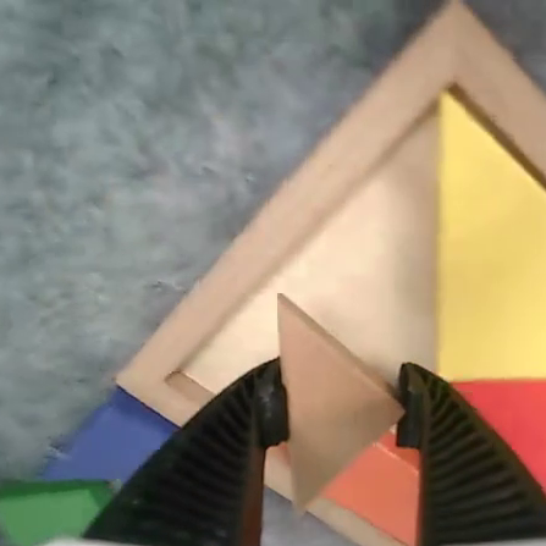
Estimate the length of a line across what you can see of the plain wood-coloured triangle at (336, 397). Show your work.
Actual size ≈ 2.4 cm
Endpoints: (287, 401), (393, 394)
Apparent size = sqrt((393 - 287)^2 + (401 - 394)^2) = 106 px
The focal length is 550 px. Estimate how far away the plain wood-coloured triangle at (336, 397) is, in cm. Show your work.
Distance = focal length * actual size / apparent size = 550 * 2.4 / 106 = 12.5 cm
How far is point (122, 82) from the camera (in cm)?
11.9
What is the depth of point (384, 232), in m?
0.135
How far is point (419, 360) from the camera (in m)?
0.153
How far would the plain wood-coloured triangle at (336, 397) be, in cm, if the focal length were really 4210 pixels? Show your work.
Distance = focal length * actual size / apparent size = 4210 * 2.4 / 106 = 95.3 cm
